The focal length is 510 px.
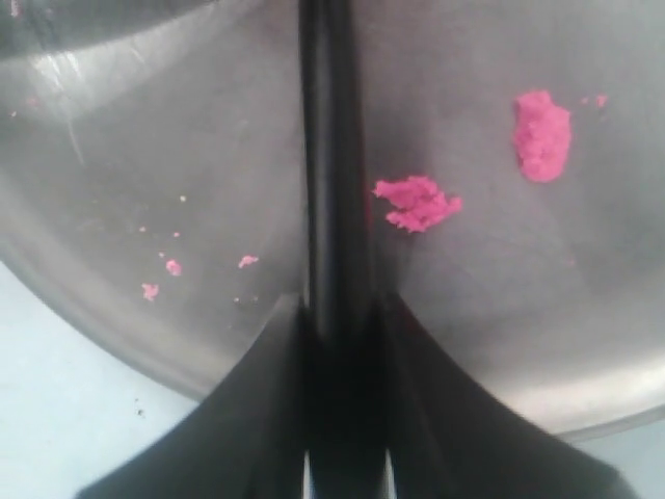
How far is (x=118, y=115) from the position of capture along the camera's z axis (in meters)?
0.12

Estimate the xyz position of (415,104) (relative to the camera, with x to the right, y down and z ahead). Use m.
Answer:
(0.020, -0.028, 0.120)

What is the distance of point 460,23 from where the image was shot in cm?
11.6

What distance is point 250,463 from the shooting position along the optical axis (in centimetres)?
6.3

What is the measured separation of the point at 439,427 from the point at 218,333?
2.93 inches

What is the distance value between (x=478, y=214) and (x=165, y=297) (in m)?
0.08

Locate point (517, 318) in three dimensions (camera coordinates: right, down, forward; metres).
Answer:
(0.046, 0.023, 0.127)

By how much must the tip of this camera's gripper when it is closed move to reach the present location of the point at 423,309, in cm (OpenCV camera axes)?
(2.2, -1.3, 0.8)

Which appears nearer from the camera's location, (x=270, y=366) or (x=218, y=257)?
(x=270, y=366)

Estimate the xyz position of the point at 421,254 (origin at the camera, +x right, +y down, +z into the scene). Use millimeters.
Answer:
(22, 7, 126)

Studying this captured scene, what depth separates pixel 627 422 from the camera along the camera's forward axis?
5.04 inches

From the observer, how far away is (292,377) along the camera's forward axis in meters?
0.09

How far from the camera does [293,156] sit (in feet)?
0.39

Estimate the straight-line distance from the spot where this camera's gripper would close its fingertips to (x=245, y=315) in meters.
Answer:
0.03

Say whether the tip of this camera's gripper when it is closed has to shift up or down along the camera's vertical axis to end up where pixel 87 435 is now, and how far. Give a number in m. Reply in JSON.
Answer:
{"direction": "down", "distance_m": 0.029}

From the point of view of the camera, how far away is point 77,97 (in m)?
0.12

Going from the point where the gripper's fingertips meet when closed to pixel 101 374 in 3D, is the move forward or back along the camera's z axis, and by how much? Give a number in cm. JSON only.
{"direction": "forward", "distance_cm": 3.3}

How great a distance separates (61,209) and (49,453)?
0.265 feet

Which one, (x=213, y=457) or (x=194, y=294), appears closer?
(x=213, y=457)

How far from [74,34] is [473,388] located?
0.11 m

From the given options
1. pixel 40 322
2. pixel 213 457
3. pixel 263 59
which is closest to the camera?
pixel 213 457

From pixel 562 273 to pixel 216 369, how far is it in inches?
3.49

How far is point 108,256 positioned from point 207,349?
0.03m

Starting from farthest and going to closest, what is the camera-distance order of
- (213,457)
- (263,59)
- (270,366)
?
(263,59) → (270,366) → (213,457)

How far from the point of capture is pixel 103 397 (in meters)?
0.15

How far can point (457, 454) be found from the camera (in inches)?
2.45

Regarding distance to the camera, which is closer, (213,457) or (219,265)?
(213,457)
